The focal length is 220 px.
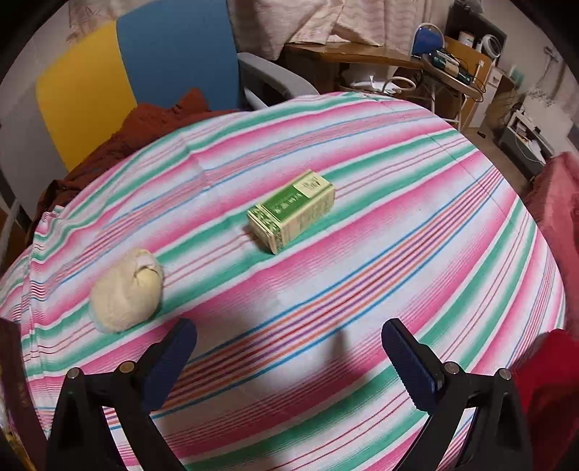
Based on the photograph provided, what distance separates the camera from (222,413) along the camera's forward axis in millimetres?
125

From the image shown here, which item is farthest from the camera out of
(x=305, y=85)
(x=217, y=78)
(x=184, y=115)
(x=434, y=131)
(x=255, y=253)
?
(x=217, y=78)

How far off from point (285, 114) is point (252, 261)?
22.4 centimetres

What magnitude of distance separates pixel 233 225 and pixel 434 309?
0.19 m

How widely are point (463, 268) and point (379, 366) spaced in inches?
5.08

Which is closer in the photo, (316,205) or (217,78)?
(316,205)

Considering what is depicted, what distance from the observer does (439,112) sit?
1.12 m

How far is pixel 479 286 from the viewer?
0.16m

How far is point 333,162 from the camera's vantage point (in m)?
0.23

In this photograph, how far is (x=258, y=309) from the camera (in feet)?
0.53

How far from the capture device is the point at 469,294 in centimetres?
15.7

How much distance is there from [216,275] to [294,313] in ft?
0.23

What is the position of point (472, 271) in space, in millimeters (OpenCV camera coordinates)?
(184, 18, 168)

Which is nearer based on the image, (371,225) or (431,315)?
(431,315)

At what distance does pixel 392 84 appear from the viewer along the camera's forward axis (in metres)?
0.61

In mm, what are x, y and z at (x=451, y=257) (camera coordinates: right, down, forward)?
(158, 4, 176)

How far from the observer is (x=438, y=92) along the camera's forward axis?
1.00m

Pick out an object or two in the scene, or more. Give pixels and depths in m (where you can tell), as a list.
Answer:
- cluttered desk [434,58]
- green box [291,212]: 0.165 m
- cream rolled cloth [126,290]: 0.133 m
